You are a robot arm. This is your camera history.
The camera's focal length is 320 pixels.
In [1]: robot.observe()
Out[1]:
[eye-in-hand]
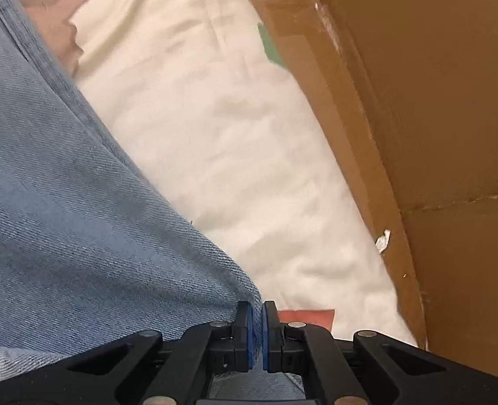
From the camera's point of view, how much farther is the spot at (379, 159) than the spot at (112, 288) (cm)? 13.3 cm.
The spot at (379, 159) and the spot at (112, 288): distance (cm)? Looks like 22.8 cm.
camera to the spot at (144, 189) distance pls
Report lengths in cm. 14.7 cm from the camera.
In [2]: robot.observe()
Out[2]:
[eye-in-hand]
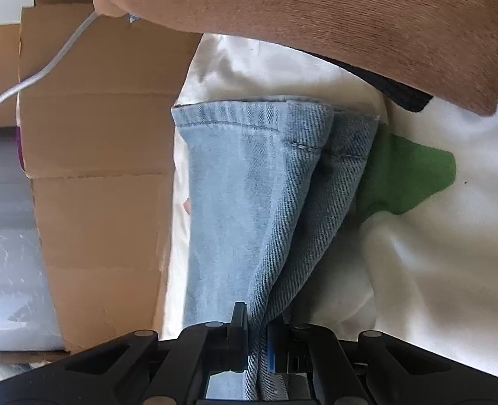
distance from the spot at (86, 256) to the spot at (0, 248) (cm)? It's about 18.2 cm.
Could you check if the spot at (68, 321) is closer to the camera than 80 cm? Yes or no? Yes.
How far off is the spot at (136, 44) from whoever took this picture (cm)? Roughly 30.6 cm.
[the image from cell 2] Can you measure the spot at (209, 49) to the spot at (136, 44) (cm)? 9.6 cm or so.
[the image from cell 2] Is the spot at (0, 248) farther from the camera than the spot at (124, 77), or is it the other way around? The spot at (0, 248) is further away.
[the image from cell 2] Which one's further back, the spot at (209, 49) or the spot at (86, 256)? The spot at (86, 256), by depth.
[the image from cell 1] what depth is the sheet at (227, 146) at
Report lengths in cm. It's 19.2 cm away.
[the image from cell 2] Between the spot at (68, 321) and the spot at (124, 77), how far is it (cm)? I get 51.2 cm.
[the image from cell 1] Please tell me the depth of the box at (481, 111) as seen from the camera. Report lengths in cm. Its depth is about 17.1 cm.
